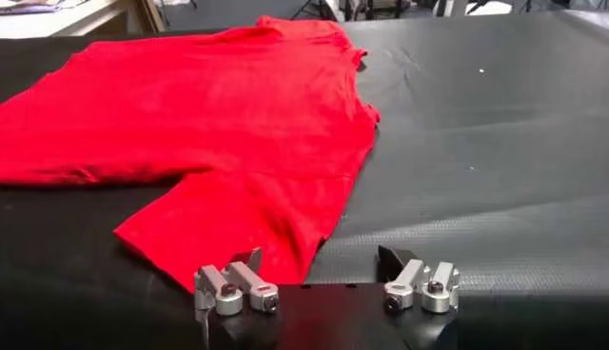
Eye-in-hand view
the point at (152,228) depth (from camera) - 248 millimeters
farther item, the point at (343,234) vs the point at (463,40) - the point at (463,40)
depth of the point at (420,243) - 239 millimeters
the point at (156,121) distance to camera - 375 millimeters
sensor-to-point at (477,228) distance - 245 millimeters
distance from camera to the point at (439,168) - 297 millimeters
3D dist the point at (343,234) to the point at (477,228) - 106 millimeters
